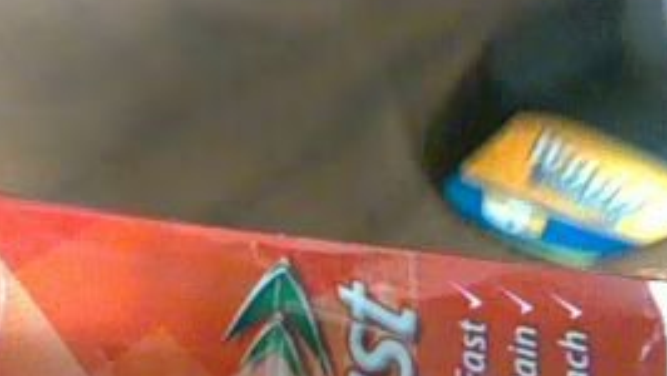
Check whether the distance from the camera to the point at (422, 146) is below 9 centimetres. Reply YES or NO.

NO

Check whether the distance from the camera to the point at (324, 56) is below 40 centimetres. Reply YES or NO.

YES

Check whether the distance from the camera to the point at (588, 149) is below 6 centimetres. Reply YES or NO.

NO

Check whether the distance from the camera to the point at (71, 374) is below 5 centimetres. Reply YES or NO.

NO

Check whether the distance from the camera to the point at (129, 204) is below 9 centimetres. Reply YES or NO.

NO

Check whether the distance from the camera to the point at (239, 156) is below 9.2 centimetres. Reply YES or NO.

NO

